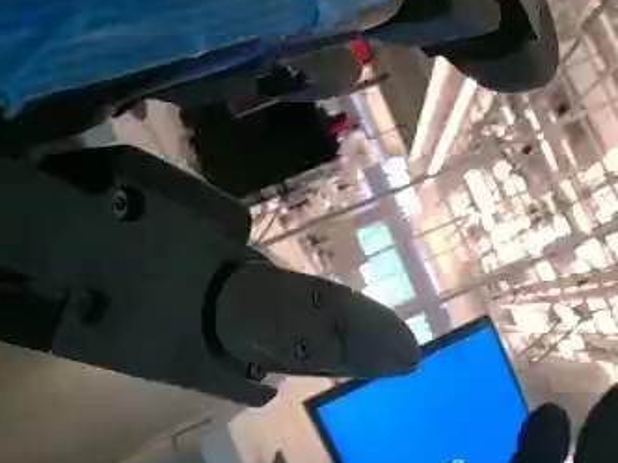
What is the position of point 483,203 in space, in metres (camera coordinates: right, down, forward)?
(1.192, -0.190, 4.894)

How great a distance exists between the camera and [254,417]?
122.9cm

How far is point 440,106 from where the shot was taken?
4541 mm

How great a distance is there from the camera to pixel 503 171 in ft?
16.15

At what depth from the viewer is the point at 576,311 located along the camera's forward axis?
5030 millimetres

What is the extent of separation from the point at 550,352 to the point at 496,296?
22.74 inches

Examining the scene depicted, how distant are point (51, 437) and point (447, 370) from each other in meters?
1.19

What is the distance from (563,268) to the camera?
16.382 ft

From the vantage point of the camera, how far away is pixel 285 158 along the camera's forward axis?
1690 millimetres

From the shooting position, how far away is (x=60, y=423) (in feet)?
6.65

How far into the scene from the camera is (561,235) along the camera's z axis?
16.273 ft

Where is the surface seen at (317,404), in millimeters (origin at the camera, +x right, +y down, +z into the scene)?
(16, 280, 1196)

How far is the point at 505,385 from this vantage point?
1.20m

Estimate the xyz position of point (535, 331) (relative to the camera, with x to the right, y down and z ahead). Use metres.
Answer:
(1.600, 0.714, 5.022)

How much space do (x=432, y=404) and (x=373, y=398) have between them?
0.329ft
